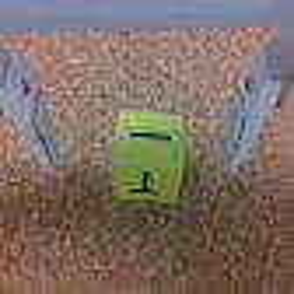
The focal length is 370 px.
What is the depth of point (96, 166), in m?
0.212
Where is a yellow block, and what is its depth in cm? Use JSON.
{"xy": [148, 155], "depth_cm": 17.3}
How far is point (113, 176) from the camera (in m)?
0.179
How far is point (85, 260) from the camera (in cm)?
17.8
